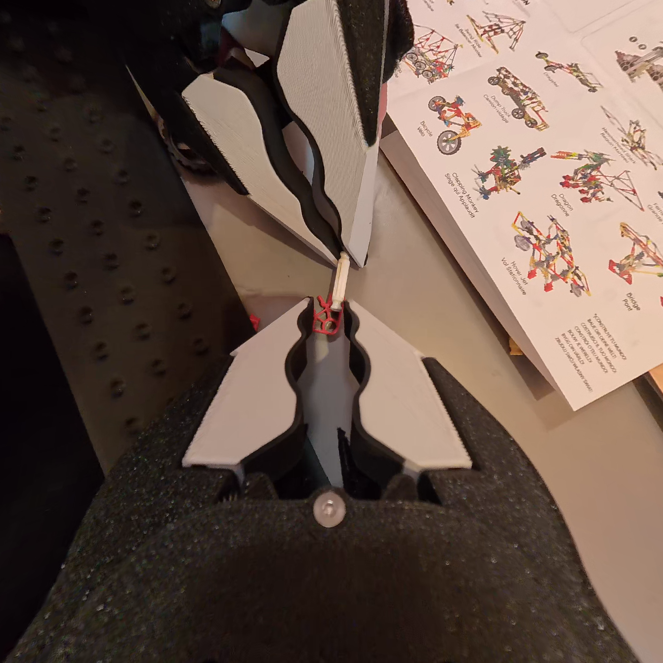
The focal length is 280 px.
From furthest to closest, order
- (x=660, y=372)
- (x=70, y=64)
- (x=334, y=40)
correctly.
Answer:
1. (x=70, y=64)
2. (x=660, y=372)
3. (x=334, y=40)

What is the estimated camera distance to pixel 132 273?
0.499 feet

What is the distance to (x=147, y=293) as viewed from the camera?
0.494 feet

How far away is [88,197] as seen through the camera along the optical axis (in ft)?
0.518

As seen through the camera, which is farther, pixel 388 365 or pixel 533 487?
pixel 388 365

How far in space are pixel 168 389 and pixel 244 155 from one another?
0.118 metres

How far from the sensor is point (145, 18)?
3.45 inches

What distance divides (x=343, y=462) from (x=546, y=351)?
11.9cm

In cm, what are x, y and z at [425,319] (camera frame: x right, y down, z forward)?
(5.6, -0.7, 16.4)

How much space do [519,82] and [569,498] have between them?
0.235m

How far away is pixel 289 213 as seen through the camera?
0.433 ft

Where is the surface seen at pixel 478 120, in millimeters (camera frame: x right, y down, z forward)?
(81, -116, 153)

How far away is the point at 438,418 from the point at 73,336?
184mm

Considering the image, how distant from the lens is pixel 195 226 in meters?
0.164

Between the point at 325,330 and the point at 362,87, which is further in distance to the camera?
the point at 325,330

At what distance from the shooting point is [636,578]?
0.470 ft

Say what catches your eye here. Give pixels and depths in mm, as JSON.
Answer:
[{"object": "open instruction booklet", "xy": [538, 186], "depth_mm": 148}, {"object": "black dimpled mat", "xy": [89, 215], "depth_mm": 157}, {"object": "small red connector", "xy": [324, 318], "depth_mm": 163}]

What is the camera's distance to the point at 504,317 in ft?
0.486
